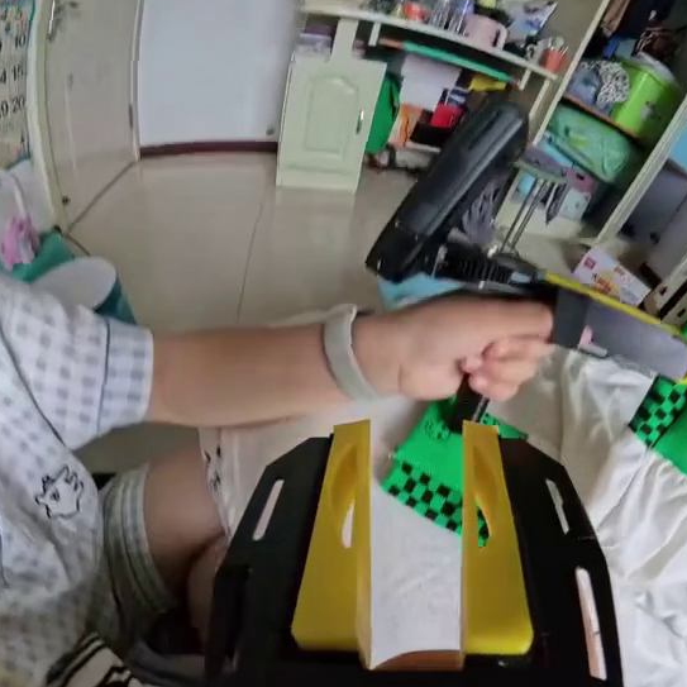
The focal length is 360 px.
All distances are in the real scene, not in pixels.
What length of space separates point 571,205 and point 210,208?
2.369m

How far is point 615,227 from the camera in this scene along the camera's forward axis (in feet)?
6.647

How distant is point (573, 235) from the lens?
7.644ft

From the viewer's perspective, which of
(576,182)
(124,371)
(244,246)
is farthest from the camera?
(576,182)

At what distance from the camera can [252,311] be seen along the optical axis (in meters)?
1.351

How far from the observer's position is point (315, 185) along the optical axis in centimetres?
216.8

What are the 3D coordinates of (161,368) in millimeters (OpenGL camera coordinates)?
(-168, -16, -314)

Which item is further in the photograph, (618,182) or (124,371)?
(618,182)

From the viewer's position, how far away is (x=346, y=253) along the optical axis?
1701 millimetres

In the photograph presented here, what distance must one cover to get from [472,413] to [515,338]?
0.070 meters

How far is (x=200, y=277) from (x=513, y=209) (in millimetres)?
1926

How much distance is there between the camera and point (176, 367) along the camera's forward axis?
1.025ft

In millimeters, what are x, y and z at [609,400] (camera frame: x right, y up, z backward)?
(330, -57, -361)

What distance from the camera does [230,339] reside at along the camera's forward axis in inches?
12.18

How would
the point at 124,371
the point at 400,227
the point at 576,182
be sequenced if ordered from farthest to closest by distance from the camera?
the point at 576,182 > the point at 124,371 > the point at 400,227

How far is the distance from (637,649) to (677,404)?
22.0 cm

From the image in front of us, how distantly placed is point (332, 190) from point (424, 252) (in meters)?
2.159

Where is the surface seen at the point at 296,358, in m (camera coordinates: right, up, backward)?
(-0.036, -0.011, -0.278)

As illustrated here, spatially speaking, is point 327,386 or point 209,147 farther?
point 209,147

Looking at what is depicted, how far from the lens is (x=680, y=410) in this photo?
19.6cm

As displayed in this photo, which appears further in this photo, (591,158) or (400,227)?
(591,158)

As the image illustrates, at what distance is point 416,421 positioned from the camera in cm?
29.4

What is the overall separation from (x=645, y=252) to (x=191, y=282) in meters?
3.322
